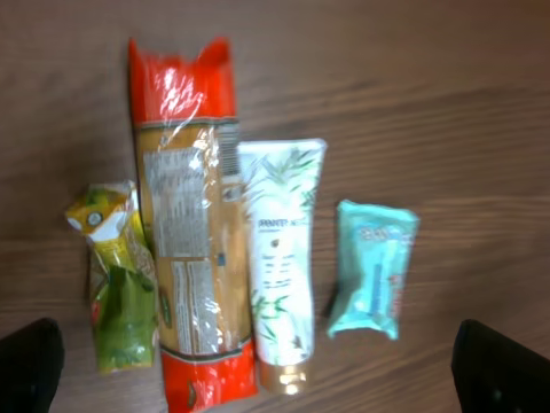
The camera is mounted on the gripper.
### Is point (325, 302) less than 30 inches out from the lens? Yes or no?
yes

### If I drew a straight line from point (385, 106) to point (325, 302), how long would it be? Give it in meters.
around 0.201 meters

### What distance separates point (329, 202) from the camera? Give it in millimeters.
around 360 millimeters

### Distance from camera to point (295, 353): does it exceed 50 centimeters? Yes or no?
no

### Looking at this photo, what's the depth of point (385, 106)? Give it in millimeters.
around 371 millimeters

